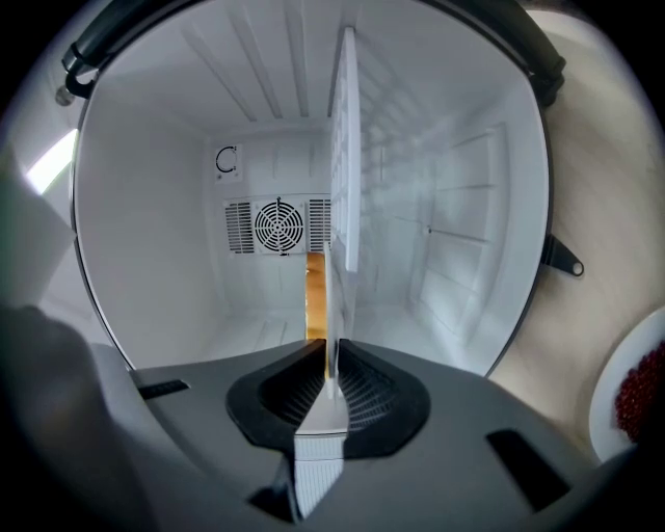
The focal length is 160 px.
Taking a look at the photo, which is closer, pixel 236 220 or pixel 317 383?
pixel 317 383

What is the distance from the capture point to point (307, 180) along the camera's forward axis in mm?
233

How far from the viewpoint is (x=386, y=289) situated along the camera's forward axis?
0.994 feet

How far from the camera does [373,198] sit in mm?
249

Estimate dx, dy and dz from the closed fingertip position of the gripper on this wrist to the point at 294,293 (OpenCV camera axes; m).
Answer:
(-0.064, 0.001, 0.185)

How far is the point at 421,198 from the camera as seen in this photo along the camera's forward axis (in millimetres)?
241

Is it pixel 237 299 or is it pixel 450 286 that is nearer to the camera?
pixel 450 286

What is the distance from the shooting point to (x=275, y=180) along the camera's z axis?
0.228 m

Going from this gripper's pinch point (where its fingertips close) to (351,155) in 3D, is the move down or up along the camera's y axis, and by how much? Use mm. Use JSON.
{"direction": "up", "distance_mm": 128}

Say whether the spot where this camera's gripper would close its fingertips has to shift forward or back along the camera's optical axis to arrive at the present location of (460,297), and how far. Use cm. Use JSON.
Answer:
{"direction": "forward", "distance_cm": 6.9}

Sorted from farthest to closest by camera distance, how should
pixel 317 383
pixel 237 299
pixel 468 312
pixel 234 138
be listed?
pixel 237 299
pixel 234 138
pixel 468 312
pixel 317 383

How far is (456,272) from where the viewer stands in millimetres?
184

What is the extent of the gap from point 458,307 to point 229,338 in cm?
36.1

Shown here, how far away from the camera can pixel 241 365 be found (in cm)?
6.2

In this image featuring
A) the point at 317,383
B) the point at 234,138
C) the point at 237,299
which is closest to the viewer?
the point at 317,383

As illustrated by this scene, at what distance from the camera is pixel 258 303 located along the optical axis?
0.957ft

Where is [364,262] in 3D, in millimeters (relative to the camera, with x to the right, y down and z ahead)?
(59, -6, 284)

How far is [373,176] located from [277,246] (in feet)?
0.652

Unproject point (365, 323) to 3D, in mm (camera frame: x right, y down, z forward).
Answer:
(62, 108, 278)

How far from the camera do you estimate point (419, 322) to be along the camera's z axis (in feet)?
0.848

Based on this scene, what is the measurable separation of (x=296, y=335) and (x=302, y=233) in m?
0.171

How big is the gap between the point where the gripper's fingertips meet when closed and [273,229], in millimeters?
197

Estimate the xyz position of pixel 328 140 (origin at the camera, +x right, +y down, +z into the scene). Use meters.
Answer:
(-0.005, -0.200, 0.214)

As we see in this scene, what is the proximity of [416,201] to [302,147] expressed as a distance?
212 millimetres

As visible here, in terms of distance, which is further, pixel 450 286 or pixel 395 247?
pixel 395 247

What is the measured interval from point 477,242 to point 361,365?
0.634ft

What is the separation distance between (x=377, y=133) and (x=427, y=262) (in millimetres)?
235
